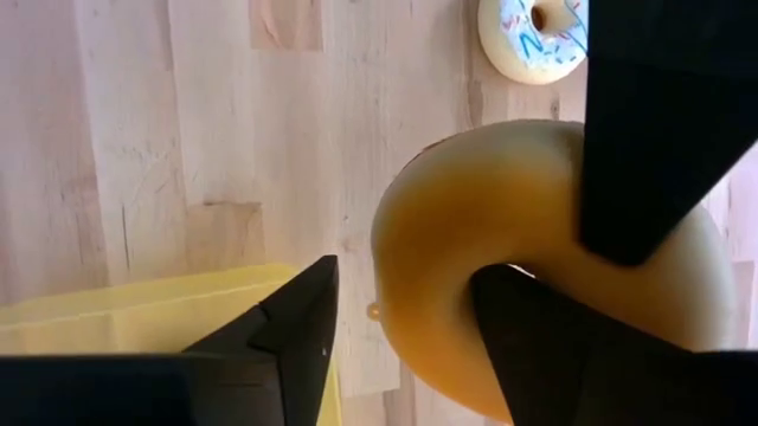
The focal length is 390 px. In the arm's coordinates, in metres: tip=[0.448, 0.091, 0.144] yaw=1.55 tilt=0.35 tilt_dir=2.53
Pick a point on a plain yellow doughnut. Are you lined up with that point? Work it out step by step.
Plain yellow doughnut: pixel (450, 238)
Where the gripper would land: (413, 275)
Offset right in the image: about 0.000 m
Offset up in the image: about 0.015 m
Image right, in the arm's axes = (cos(yaw), sin(yaw)) = (cos(1.55), sin(1.55)) = (0.021, 1.000)
Image up, in the arm's axes = (-sin(yaw), cos(yaw)) = (-1.000, 0.021)
Move = offset right * image right + offset up * image up = 0.000 * (0.021, 1.000) + 0.015 * (-1.000, 0.021) = (-0.015, 0.000) m
New position = tip + move = (0.448, 0.091) + (-0.015, 0.000) = (0.433, 0.091) m
Distance to move = sqrt((-0.015)^2 + 0.000^2) = 0.015 m
Lined up (within 0.02 m)? 0.015 < 0.02, so yes
